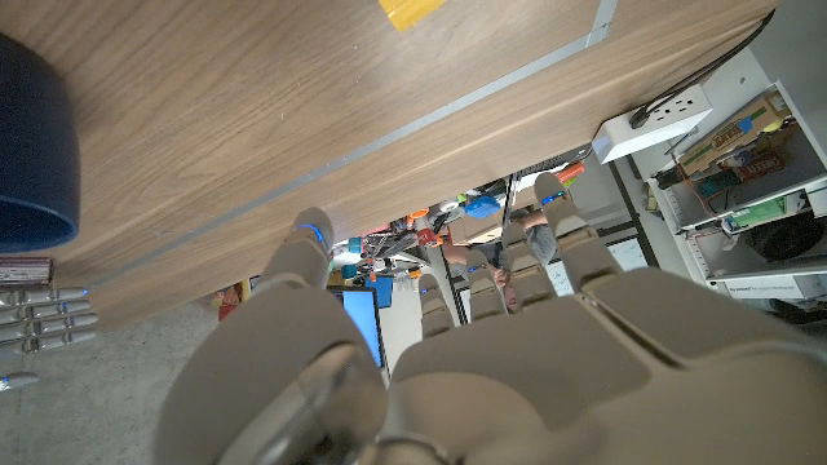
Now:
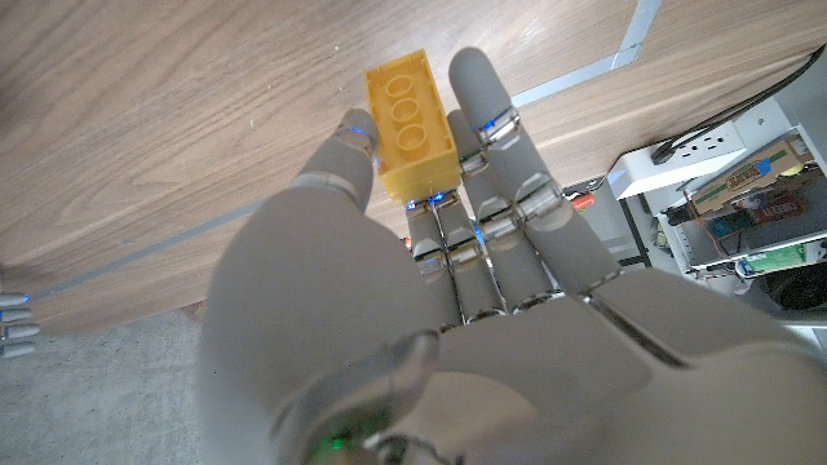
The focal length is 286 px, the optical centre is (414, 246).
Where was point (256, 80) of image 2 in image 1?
[289, 79]
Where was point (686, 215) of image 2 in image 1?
[675, 177]
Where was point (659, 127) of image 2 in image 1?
[636, 93]
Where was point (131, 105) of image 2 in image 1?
[186, 108]
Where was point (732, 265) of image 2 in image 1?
[718, 223]
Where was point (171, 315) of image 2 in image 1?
[188, 308]
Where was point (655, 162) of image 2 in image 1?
[633, 126]
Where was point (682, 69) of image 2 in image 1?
[650, 41]
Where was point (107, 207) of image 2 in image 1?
[153, 200]
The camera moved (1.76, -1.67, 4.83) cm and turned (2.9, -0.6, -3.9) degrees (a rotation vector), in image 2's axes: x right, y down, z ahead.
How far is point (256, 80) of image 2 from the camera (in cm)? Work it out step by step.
In image 1: (289, 79)
Lens distortion: small, but non-square pixels can throw off triangulation
Estimated depth ≈ 20.9 cm
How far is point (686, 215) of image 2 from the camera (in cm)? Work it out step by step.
In image 1: (675, 177)
Lens distortion: small
Corrected for the turn = (675, 177) rotated by (-2.9, 0.6, 3.9) degrees = (682, 209)
Disparity in y = 209 - 215 = -6 px, too small to triangulate
Estimated depth ≈ 170.3 cm
